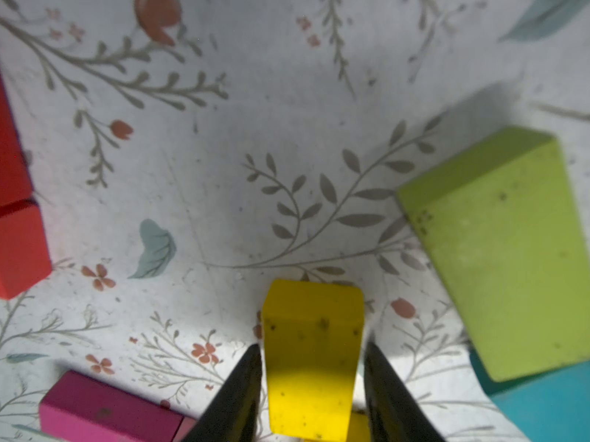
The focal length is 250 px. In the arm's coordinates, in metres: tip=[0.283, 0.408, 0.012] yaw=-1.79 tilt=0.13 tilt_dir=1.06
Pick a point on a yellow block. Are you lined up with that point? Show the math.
Yellow block: pixel (311, 355)
Going straight down, the gripper lands at: (317, 357)
Offset right in the image ≈ 0.000 m
Offset up in the image ≈ 0.017 m
Image right, in the arm's axes = (cos(yaw), sin(yaw)) = (cos(-1.79), sin(-1.79)) = (-0.217, -0.976)
Image up, in the arm's axes = (-sin(yaw), cos(yaw)) = (0.976, -0.217)
Move = offset right * image right + offset up * image up = 0.000 * (-0.217, -0.976) + 0.017 * (0.976, -0.217) = (0.017, -0.004) m
Goal = tip + move = (0.283, 0.408) + (0.017, -0.004) = (0.300, 0.404) m
Length of the move = sqrt(0.017^2 + (-0.004)^2) = 0.017 m
Lined up (within 0.02 m)? 0.017 < 0.02, so yes
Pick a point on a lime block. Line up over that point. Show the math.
Lime block: pixel (505, 253)
Going straight down, the gripper lands at: (317, 357)
Offset right in the image ≈ 0.044 m
Offset up in the image ≈ 0.056 m
Image right, in the arm's axes = (cos(yaw), sin(yaw)) = (cos(-1.79), sin(-1.79)) = (-0.217, -0.976)
Image up, in the arm's axes = (-sin(yaw), cos(yaw)) = (0.976, -0.217)
Move = offset right * image right + offset up * image up = 0.044 * (-0.217, -0.976) + 0.056 * (0.976, -0.217) = (0.045, -0.055) m
Goal = tip + move = (0.283, 0.408) + (0.045, -0.055) = (0.328, 0.353) m
Length of the move = sqrt(0.045^2 + (-0.055)^2) = 0.071 m
Lined up to begin with (within 0.02 m)? 0.071 >= 0.02, so no
